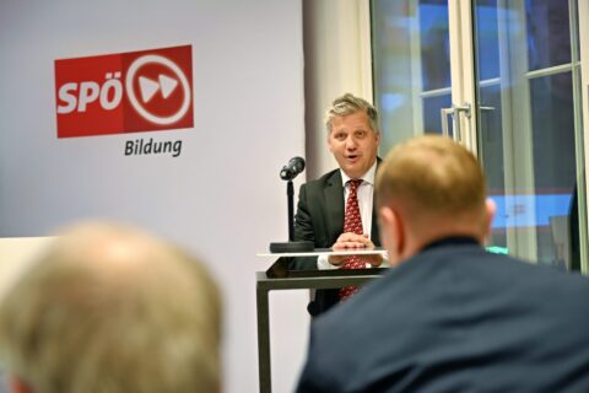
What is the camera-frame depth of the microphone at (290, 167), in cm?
327.0
